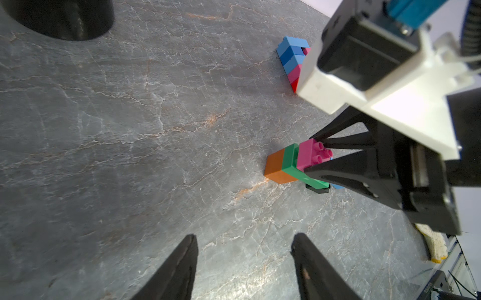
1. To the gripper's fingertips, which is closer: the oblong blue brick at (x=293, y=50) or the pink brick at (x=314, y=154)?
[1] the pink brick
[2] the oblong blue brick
[1]
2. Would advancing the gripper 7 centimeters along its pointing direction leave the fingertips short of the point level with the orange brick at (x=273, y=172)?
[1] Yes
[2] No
[1]
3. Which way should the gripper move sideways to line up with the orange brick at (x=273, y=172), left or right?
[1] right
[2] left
[1]
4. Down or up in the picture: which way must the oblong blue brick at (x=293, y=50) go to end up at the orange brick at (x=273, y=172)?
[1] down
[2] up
[1]
